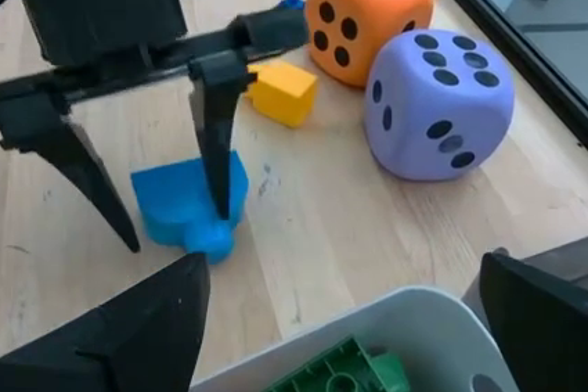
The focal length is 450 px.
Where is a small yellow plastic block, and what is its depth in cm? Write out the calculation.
Position in the image: (281, 90)
Endpoints: (268, 117), (291, 63)
Size in the image = sqrt((291 - 268)^2 + (117 - 63)^2) = 59 px
Real size: about 4.3 cm
Distance from the camera = focal length * real size / size in the image = 450 * 4.3 / 59 = 32.8 cm
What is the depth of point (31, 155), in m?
0.287
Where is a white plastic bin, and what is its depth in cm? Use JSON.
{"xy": [415, 324], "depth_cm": 19.5}
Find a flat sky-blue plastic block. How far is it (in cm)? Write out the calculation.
Position in the image: (183, 202)
Endpoints: (142, 225), (245, 201)
Size in the image = sqrt((245 - 142)^2 + (225 - 201)^2) = 106 px
Real size: about 5.8 cm
Distance from the camera = focal length * real size / size in the image = 450 * 5.8 / 106 = 24.6 cm
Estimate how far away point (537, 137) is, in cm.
37.6
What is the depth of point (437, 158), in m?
0.300
